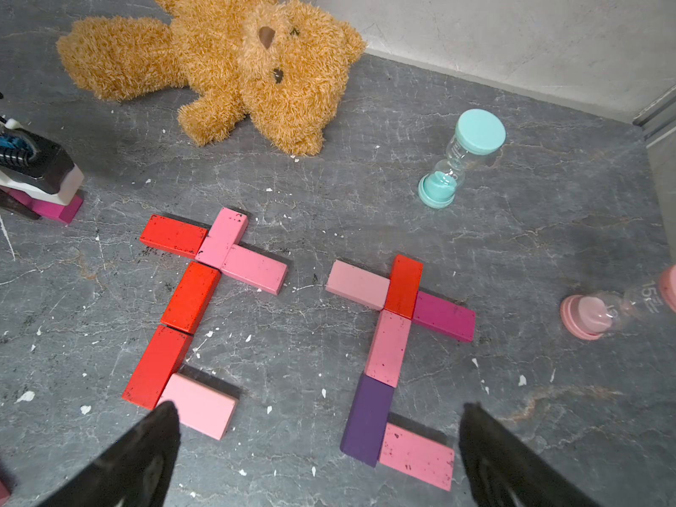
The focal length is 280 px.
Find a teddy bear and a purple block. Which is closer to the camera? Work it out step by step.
Teddy bear: pixel (263, 57), depth ≈ 27.6 cm
Purple block: pixel (362, 440), depth ≈ 23.7 cm
Compare the depths: 23.7 < 27.6
Closer to the camera: purple block
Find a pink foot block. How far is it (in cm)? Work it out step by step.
Pixel: (353, 284)
Endpoints: (329, 275), (386, 296)
Size in pixels = √((386 − 329)² + (296 − 275)²) = 61 px
Actual size ≈ 6.0 cm
Depth = focal length × actual size / size in pixels = 280 × 6.0 / 61 = 27.5 cm
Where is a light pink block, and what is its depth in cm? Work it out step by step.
Pixel: (412, 455)
Endpoints: (383, 442), (452, 471)
Size in pixels = √((452 − 383)² + (471 − 442)²) = 75 px
Actual size ≈ 6.1 cm
Depth = focal length × actual size / size in pixels = 280 × 6.1 / 75 = 22.8 cm
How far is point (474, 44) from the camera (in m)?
0.415
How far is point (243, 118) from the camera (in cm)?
35.2
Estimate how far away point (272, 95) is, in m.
0.296
